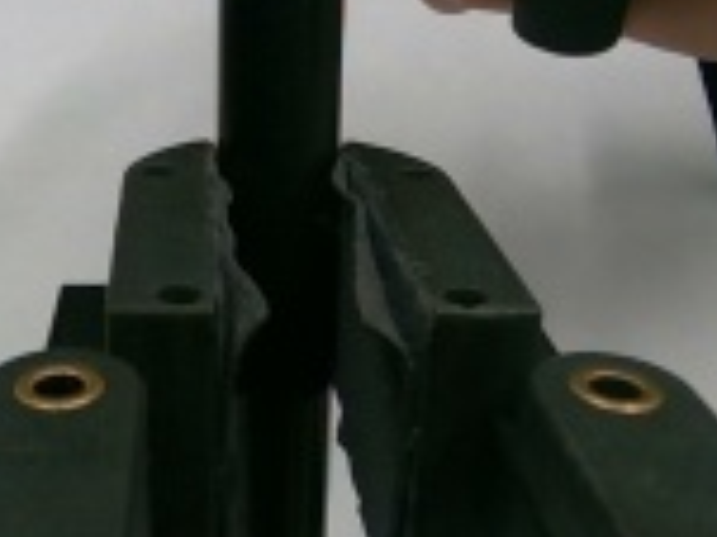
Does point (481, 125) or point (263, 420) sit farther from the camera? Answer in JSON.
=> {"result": "point (481, 125)"}
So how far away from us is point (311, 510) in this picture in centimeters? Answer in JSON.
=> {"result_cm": 10.3}
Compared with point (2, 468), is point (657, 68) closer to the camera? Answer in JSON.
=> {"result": false}
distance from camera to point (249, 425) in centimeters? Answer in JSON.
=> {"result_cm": 10.0}
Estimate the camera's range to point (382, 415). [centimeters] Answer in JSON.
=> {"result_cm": 8.4}
